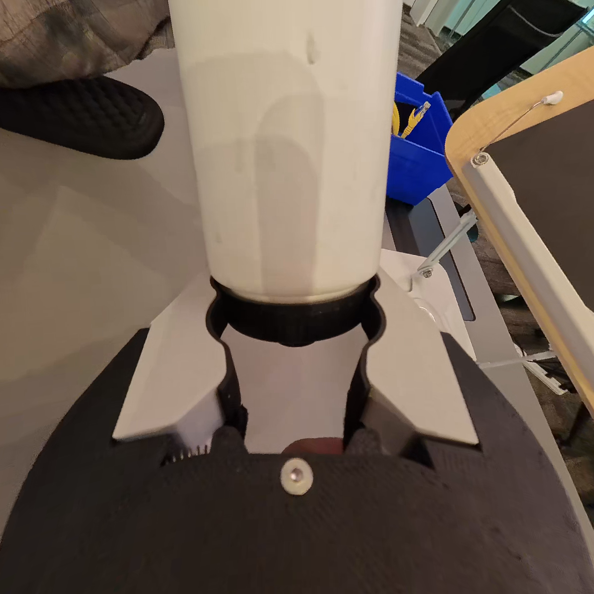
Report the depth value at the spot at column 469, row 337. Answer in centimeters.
I'd estimate 39.7 cm.

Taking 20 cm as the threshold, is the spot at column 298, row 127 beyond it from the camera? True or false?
false

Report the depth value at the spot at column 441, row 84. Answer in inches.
40.0 in, roughly.

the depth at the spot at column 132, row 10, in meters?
Looks like 0.221 m.

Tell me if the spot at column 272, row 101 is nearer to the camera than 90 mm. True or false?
true

